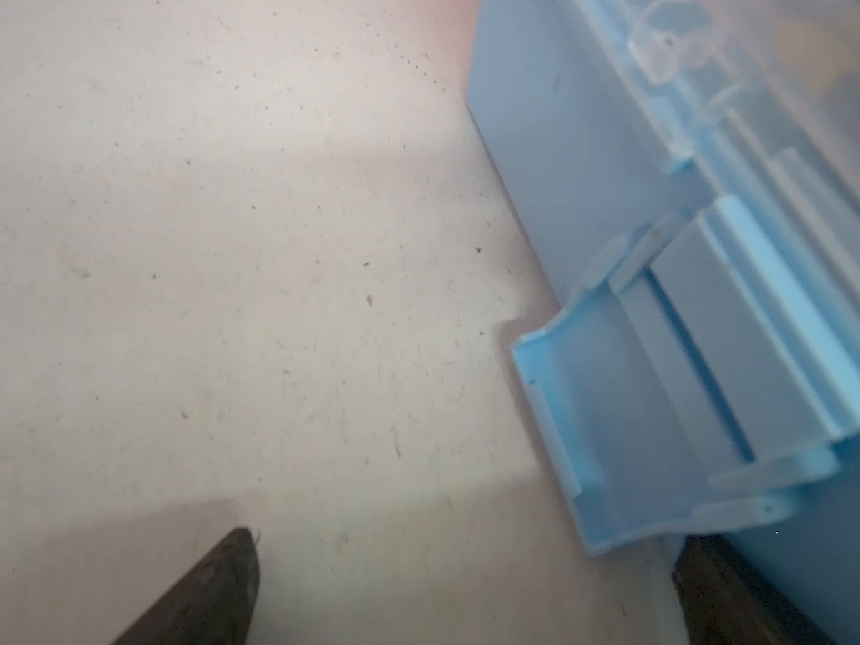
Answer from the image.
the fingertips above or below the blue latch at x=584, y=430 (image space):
below
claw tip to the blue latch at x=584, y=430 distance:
4.1 cm
